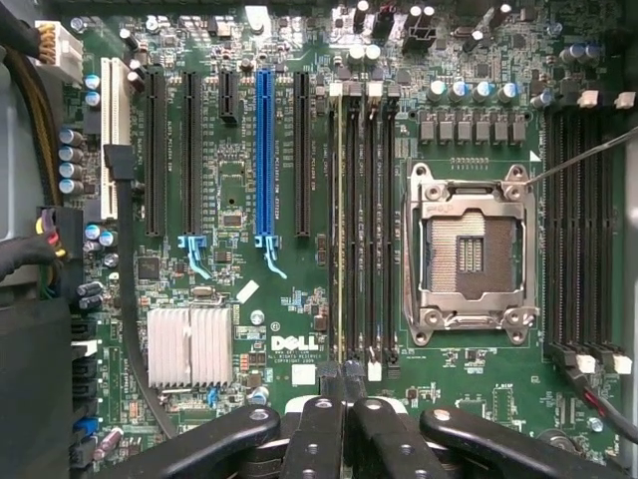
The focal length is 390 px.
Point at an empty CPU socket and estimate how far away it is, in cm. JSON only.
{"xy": [469, 244], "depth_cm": 22.3}
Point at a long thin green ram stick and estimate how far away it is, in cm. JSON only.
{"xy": [341, 221], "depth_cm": 22.0}
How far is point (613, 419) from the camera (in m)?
0.186
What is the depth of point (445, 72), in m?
0.223
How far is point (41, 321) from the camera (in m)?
0.177
